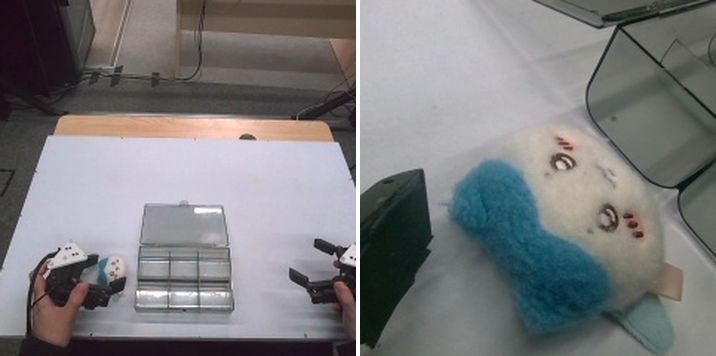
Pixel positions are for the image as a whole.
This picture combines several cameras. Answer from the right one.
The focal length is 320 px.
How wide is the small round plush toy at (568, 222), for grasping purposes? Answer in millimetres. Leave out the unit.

51

